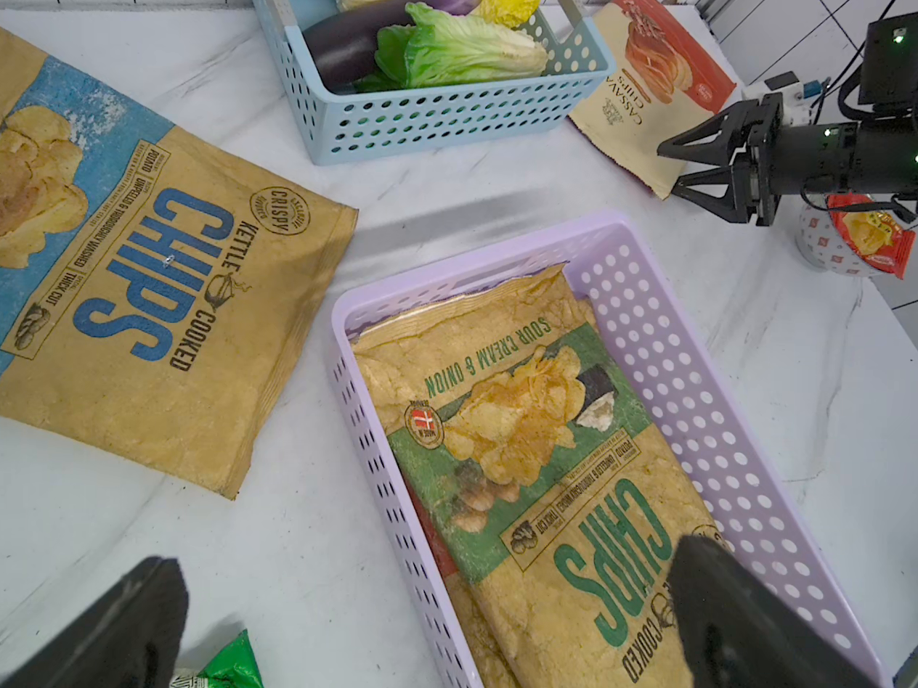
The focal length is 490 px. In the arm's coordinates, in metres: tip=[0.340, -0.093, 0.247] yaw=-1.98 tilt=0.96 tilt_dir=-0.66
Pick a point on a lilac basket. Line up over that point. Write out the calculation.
Lilac basket: at (660, 324)
Spot straight below the gripper: (272, 556)
Offset right in the picture: about 0.263 m
Offset up in the picture: about 0.145 m
Picture right, in the arm's axes = (cos(yaw), sin(yaw)) = (cos(-1.98), sin(-1.98)) = (-0.398, -0.917)
Picture up, in the arm's axes = (-sin(yaw), cos(yaw)) = (0.917, -0.398)
Move = offset right * picture right + offset up * picture up = 0.263 * (-0.398, -0.917) + 0.145 * (0.917, -0.398) = (0.028, -0.299) m
Target = tip + move = (0.340, -0.093) + (0.028, -0.299) = (0.368, -0.392) m
Distance to move = sqrt(0.028^2 + (-0.299)^2) = 0.300 m
Lined up before the move (within 0.02 m)? 0.300 >= 0.02, so no
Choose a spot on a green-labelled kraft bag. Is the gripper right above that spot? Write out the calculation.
Green-labelled kraft bag: at (547, 462)
Spot straight below the gripper: (272, 556)
Offset right in the picture: about 0.173 m
Offset up in the picture: about 0.052 m
Picture right, in the arm's axes = (cos(yaw), sin(yaw)) = (cos(-1.98), sin(-1.98)) = (-0.398, -0.917)
Picture up, in the arm's axes = (-sin(yaw), cos(yaw)) = (0.917, -0.398)
Move = offset right * picture right + offset up * picture up = 0.173 * (-0.398, -0.917) + 0.052 * (0.917, -0.398) = (-0.021, -0.179) m
Target = tip + move = (0.340, -0.093) + (-0.021, -0.179) = (0.319, -0.272) m
Distance to move = sqrt((-0.021)^2 + (-0.179)^2) = 0.180 m
Lined up (within 0.02 m)? 0.180 >= 0.02, so no
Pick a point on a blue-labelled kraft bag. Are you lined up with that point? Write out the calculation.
Blue-labelled kraft bag: at (39, 252)
Spot straight below the gripper: (272, 556)
Offset right in the picture: about -0.153 m
Offset up in the picture: about 0.153 m
Picture right, in the arm's axes = (cos(yaw), sin(yaw)) = (cos(-1.98), sin(-1.98)) = (-0.398, -0.917)
Picture up, in the arm's axes = (-sin(yaw), cos(yaw)) = (0.917, -0.398)
Move = offset right * picture right + offset up * picture up = -0.153 * (-0.398, -0.917) + 0.153 * (0.917, -0.398) = (0.201, 0.079) m
Target = tip + move = (0.340, -0.093) + (0.201, 0.079) = (0.541, -0.014) m
Distance to move = sqrt(0.201^2 + 0.079^2) = 0.216 m
Lined up (within 0.02 m)? 0.216 >= 0.02, so no
